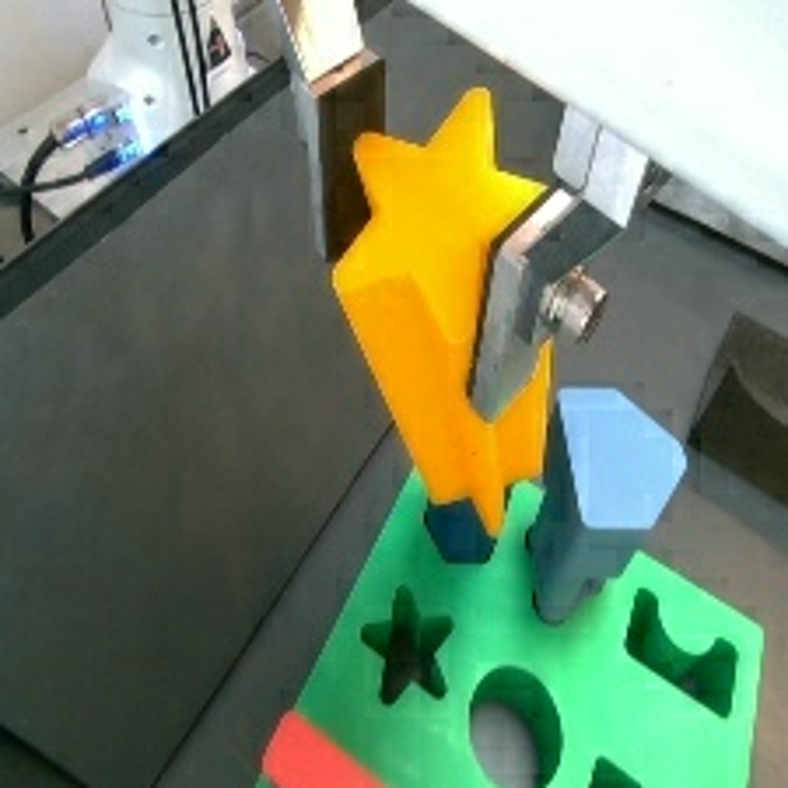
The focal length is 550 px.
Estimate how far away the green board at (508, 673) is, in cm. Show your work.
Real size ≈ 25.1 cm
Edge pixels: (324, 657), (753, 696)
Size in pixels = sqrt((753 - 324)^2 + (696 - 657)^2) = 431 px
Depth = focal length * real size / size in pixels = 550 * 25.1 / 431 = 32.0 cm
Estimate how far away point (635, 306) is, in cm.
54.0
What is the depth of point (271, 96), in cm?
39.8
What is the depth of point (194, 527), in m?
0.349
